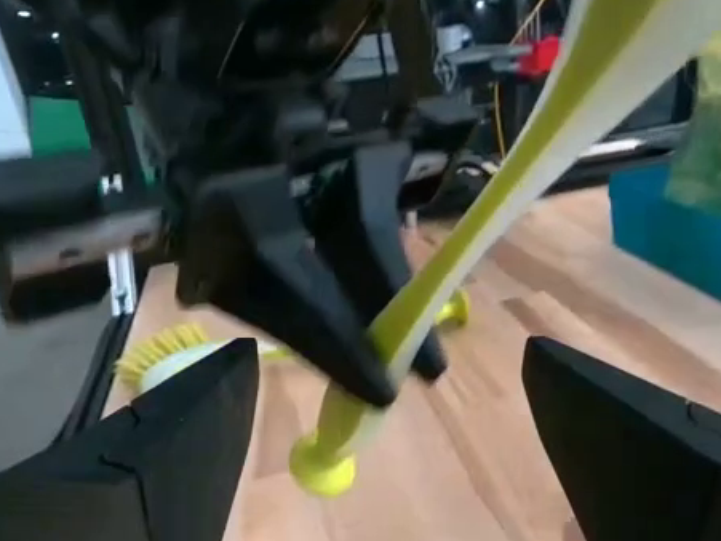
Question: The surface at (x=619, y=312) is how far from the camera?
Answer: 41.3 centimeters

Question: The surface at (x=91, y=402) is how far from the camera?
Answer: 37.0 centimeters

Question: The surface at (x=413, y=479) is how far from the camera?
Answer: 28.3 centimeters

